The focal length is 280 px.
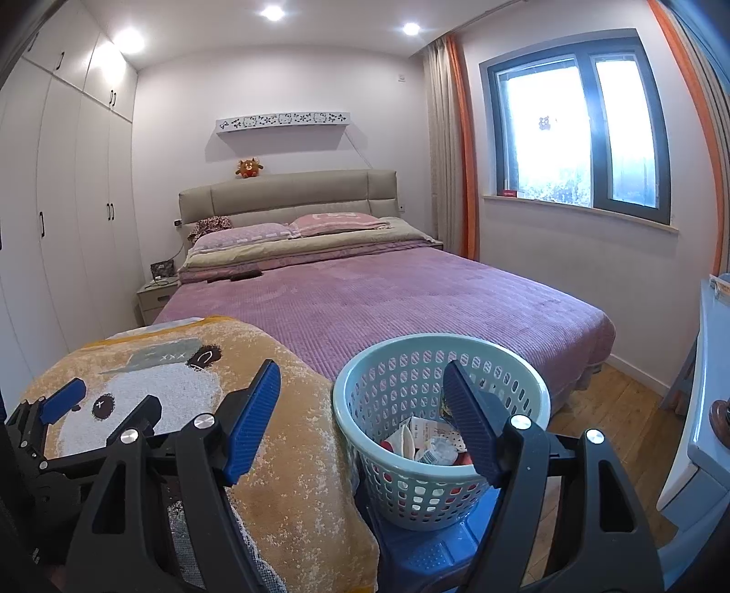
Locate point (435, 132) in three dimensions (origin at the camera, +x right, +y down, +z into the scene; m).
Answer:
(0.688, -1.590, 2.325)

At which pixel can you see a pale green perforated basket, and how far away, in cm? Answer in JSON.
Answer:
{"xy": [393, 365], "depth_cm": 42.6}

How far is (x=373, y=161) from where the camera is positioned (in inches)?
95.63

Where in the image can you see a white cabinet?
(703,434)

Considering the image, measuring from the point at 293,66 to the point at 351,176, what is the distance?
1.253 meters

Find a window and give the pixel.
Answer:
[580, 128]

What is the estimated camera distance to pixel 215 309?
1.039m

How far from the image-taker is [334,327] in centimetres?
85.9

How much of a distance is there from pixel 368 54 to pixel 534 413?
3116mm

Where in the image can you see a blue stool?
(424, 561)

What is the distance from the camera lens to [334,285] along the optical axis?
4.102 ft

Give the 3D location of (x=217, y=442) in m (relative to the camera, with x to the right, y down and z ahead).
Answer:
(-0.047, 0.046, 0.072)

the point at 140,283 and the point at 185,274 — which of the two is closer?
the point at 185,274

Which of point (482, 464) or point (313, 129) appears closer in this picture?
point (482, 464)

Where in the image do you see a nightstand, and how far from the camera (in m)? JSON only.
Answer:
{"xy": [155, 297], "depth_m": 1.753}

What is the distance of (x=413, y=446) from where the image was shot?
0.352 metres

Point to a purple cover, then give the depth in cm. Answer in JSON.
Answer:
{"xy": [388, 297], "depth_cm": 107.7}

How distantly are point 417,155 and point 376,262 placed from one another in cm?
161.5

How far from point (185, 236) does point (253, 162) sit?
0.825 meters

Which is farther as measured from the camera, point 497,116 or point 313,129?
point 313,129

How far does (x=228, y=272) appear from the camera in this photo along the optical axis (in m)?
1.491

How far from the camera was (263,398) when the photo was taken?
0.327ft

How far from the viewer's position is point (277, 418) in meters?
0.250
